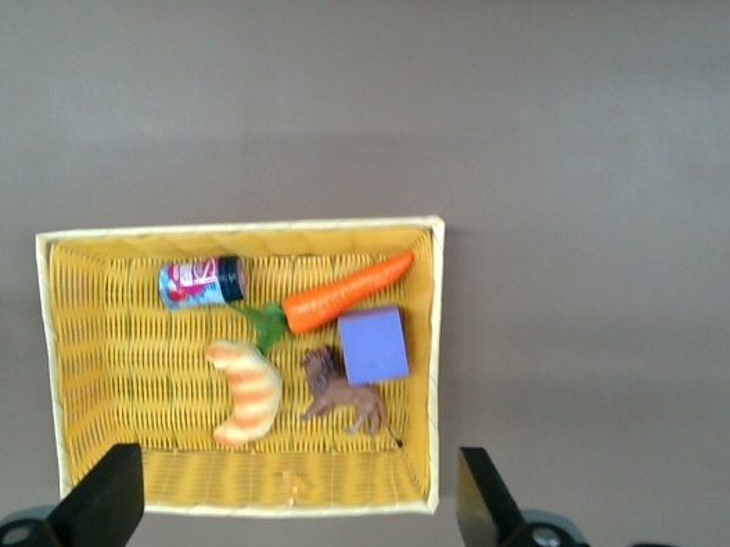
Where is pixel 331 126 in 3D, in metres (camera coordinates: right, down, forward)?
(-0.035, -0.151, 0.546)

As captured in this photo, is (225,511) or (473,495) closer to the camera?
(473,495)

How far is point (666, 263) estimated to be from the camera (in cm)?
55.7

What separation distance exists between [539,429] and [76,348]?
486 mm

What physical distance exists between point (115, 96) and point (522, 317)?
48.4 cm

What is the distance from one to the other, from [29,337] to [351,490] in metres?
0.390

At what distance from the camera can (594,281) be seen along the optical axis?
22.03 inches

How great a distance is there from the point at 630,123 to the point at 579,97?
0.190 ft

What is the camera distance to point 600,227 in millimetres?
554

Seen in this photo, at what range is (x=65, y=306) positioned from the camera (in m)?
0.514

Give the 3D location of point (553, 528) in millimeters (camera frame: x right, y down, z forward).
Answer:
(37, 51, 109)

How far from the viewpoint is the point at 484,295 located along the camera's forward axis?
0.563m

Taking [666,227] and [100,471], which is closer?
[100,471]

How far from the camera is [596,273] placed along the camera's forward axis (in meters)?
0.559

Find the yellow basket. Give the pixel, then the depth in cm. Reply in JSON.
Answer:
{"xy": [75, 344], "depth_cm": 52.6}

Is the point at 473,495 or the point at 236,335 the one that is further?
the point at 236,335

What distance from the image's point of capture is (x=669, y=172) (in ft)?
1.795

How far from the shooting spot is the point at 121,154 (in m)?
0.553
